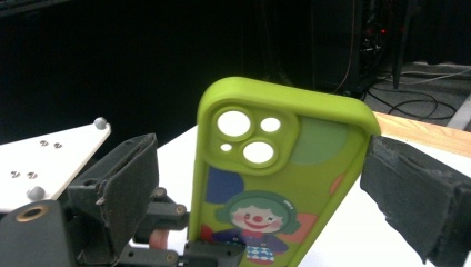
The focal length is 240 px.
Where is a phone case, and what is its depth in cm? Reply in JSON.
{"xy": [283, 139], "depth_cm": 9.5}
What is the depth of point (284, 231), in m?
0.14
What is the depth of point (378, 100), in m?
1.64
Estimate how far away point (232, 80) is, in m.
0.09
